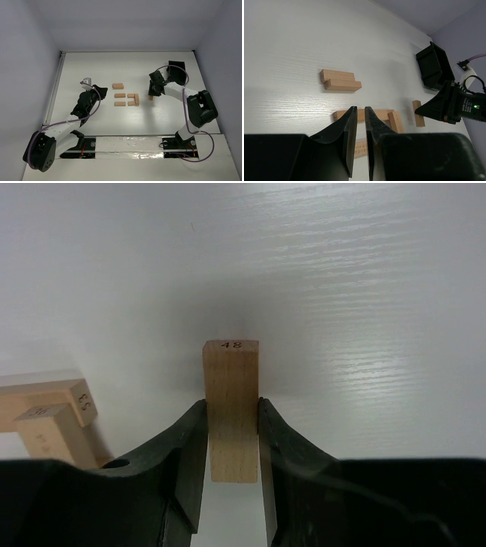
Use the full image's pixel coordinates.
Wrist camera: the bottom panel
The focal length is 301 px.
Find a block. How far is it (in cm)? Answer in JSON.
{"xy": [231, 410], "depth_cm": 13.9}
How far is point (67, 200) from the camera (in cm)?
13.7
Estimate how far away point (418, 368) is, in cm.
15.2
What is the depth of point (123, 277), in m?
0.148
